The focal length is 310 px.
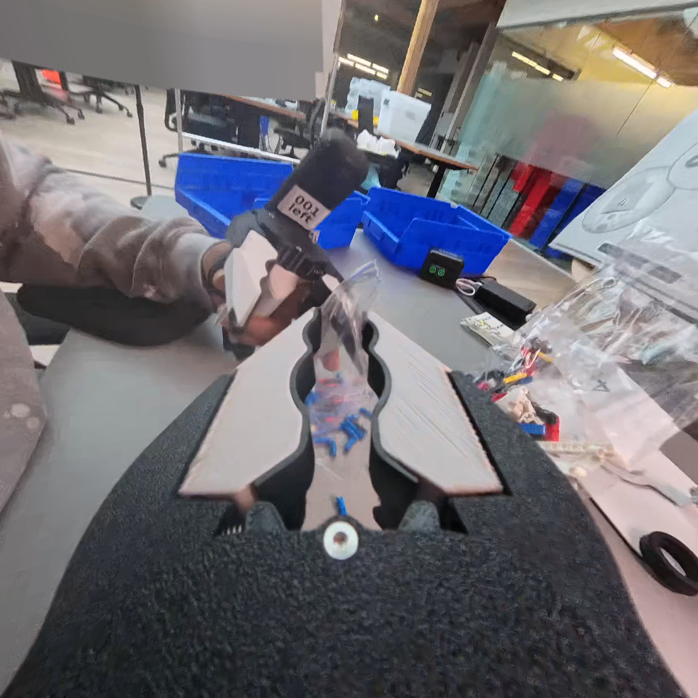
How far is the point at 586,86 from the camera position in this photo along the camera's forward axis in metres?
3.660

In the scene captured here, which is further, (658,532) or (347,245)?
(347,245)

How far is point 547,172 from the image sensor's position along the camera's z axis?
13.579ft

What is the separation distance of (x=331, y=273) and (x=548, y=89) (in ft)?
18.823

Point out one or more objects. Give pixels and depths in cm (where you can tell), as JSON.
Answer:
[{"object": "black tyre", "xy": [672, 563], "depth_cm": 27.5}, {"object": "crumpled clear plastic bag", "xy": [344, 332]}, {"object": "grey table", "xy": [136, 412], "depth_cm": 25.2}]

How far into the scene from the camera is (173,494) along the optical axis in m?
0.062

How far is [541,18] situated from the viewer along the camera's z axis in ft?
13.258

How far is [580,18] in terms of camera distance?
364.3cm

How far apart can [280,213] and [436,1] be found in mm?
6090

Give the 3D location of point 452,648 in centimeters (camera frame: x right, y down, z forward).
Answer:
(1.4, 4.0, 4.2)

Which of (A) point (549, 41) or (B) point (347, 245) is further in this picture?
(A) point (549, 41)

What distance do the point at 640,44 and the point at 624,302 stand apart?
5305 millimetres

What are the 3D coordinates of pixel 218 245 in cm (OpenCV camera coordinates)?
(-12.9, -10.3, 29.9)

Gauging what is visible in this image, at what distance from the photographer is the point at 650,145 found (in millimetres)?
3135

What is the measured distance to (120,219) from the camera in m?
0.300

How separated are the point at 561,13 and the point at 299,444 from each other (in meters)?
6.245

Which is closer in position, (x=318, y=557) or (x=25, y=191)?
(x=318, y=557)

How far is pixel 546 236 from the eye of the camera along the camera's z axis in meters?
4.293
